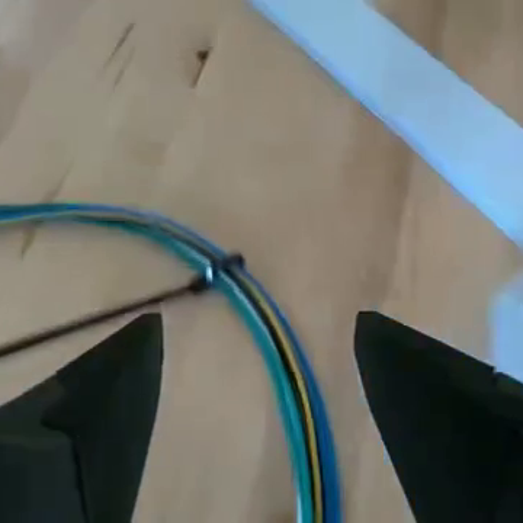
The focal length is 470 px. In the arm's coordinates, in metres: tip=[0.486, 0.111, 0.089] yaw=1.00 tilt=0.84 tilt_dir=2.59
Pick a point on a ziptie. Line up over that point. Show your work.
Ziptie: at (2, 349)
Spot straight below the gripper: (245, 414)
Offset right in the image ≈ -0.106 m
Offset up in the image ≈ 0.026 m
Image right, in the arm's axes = (cos(yaw), sin(yaw)) = (cos(1.00), sin(1.00)) = (0.540, 0.841)
Image up, in the arm's axes = (-sin(yaw), cos(yaw)) = (-0.841, 0.540)
Move = offset right × image right + offset up × image up = -0.106 × (0.540, 0.841) + 0.026 × (-0.841, 0.540) = (-0.079, -0.075) m
New position = tip + move = (0.486, 0.111) + (-0.079, -0.075) = (0.407, 0.036) m
Distance to move = √((-0.079)² + (-0.075)²) = 0.109 m
Lined up already (within 0.02 m)? 0.109 ≥ 0.02, so no
